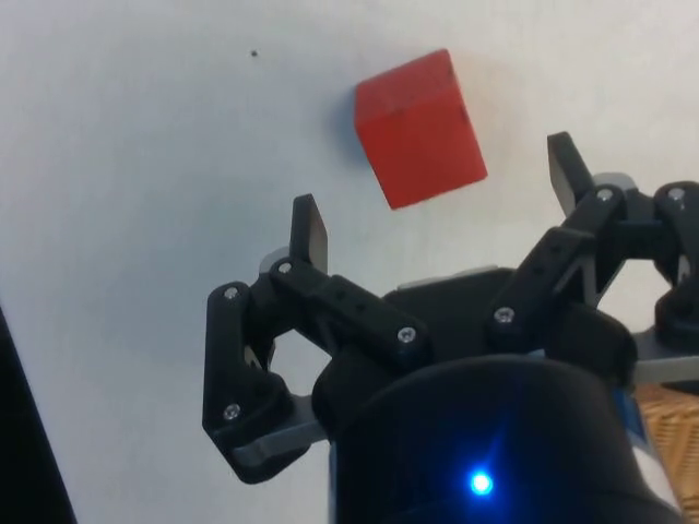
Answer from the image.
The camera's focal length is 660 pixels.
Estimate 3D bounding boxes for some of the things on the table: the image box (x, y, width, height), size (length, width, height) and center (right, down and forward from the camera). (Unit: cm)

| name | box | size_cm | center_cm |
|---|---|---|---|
| red cube | [355, 49, 132, 160] | [4.8, 4.7, 5.6] | [3.3, -6.5, 31.7] |

